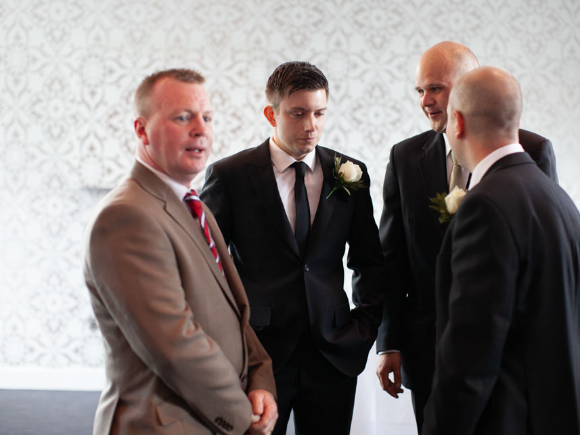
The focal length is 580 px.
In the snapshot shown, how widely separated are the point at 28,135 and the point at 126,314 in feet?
12.0

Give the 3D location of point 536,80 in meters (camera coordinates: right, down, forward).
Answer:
(1.94, -1.08, 4.56)

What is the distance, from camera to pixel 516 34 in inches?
178

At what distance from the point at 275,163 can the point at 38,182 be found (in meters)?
2.97

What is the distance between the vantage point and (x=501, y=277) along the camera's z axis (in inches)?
57.1

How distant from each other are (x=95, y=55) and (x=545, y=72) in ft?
11.6

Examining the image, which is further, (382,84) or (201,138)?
(382,84)

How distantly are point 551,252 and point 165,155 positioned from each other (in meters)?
1.06

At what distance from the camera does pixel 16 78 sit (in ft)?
15.0

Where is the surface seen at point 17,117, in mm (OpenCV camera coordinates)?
(-2122, -781, 4576)

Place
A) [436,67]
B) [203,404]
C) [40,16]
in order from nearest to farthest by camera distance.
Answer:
[203,404] → [436,67] → [40,16]

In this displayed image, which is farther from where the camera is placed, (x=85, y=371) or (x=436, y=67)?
(x=85, y=371)

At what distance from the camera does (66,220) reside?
15.2ft

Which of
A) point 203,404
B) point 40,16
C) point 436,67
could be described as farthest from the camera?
point 40,16

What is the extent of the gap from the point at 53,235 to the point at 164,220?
346 centimetres

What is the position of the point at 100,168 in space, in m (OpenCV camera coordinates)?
(-1.49, -0.38, 4.60)

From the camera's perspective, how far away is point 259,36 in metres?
4.56

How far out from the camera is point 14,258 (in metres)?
4.63

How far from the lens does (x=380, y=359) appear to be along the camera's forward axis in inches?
91.8

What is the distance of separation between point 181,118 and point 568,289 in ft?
3.73

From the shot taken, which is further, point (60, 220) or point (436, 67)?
point (60, 220)

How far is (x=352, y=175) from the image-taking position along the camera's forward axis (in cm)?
222

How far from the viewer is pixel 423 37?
455 centimetres
